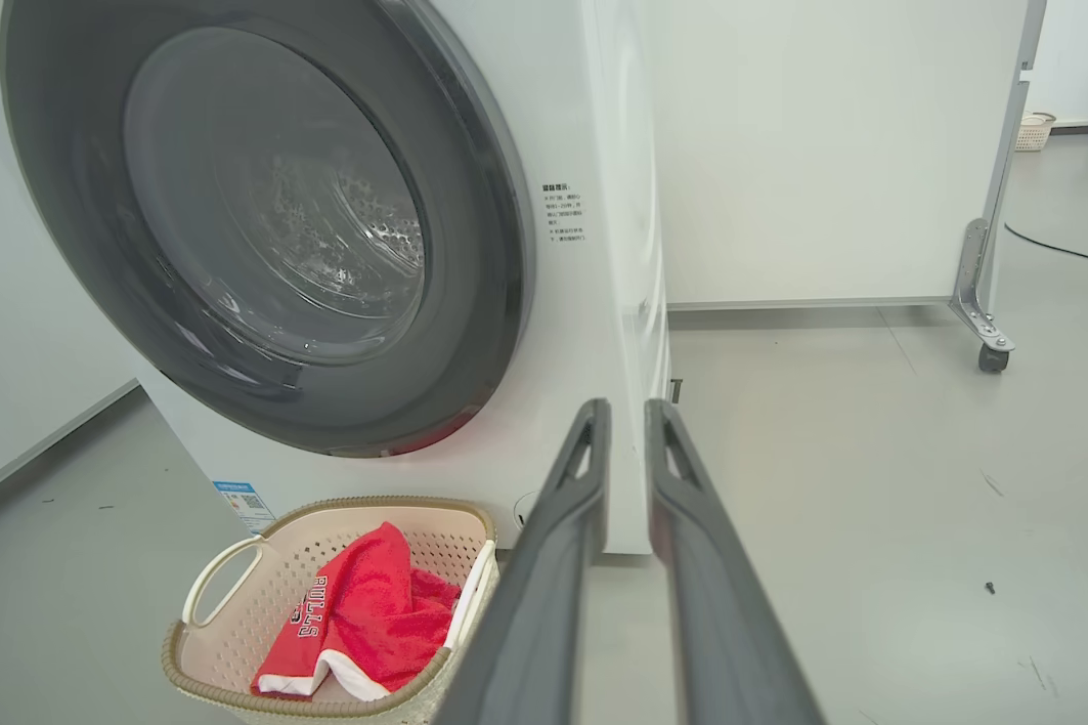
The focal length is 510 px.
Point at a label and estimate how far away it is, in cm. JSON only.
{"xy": [563, 203], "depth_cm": 37.6}
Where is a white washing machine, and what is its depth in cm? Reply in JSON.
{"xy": [341, 180], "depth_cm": 42.2}
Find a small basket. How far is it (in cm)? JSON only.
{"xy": [213, 651], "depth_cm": 46.3}
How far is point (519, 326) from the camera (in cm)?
39.4
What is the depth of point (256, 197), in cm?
44.5
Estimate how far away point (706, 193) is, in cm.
94.5
